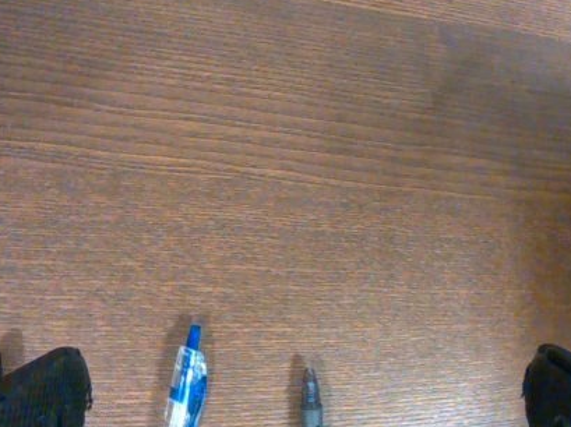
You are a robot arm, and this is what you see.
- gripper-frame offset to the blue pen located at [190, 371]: left: 55 mm, then down: 83 mm, then forward: 80 mm
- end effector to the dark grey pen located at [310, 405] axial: 83 mm
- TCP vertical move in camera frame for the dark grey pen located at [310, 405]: down
